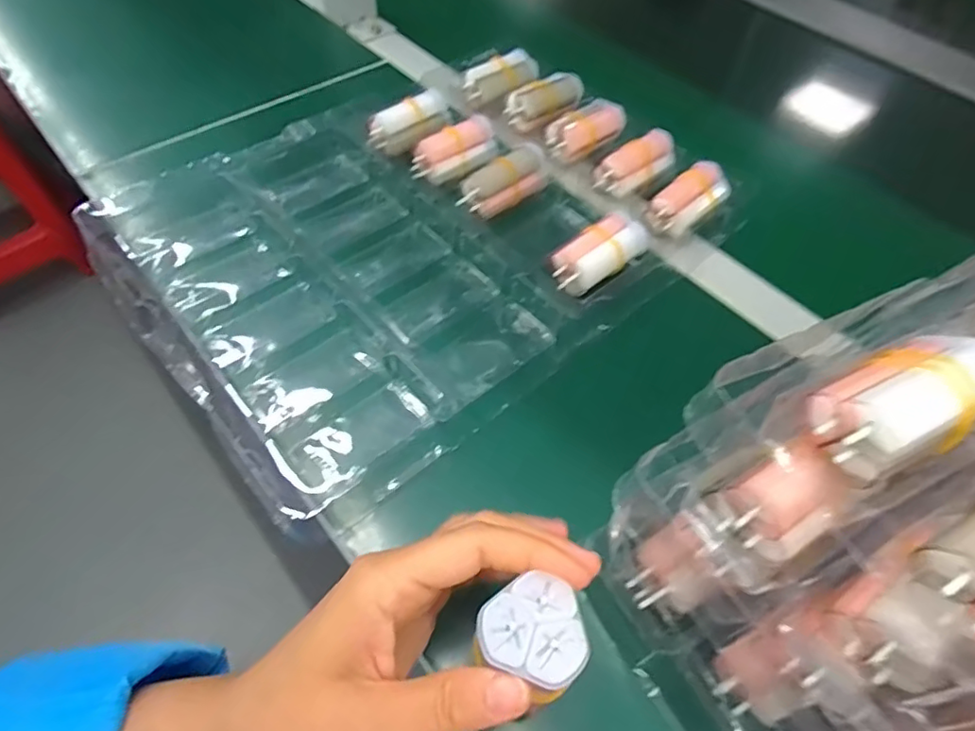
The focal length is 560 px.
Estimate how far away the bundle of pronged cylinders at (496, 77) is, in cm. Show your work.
Endpoints: (464, 93), (535, 59)
True span ≈ 6.8 cm
Span in pixels = √((535 − 464)² + (93 − 59)²) = 79 px
Depth = focal length × true span / span in pixels = 560 × 6.8 / 79 = 48.2 cm
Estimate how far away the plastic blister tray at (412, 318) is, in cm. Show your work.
Endpoints: (282, 533), (653, 253)
True span ≈ 33.5 cm
Span in pixels = √((653 − 282)² + (533 − 253)²) = 465 px
Depth = focal length × true span / span in pixels = 560 × 33.5 / 465 = 40.3 cm
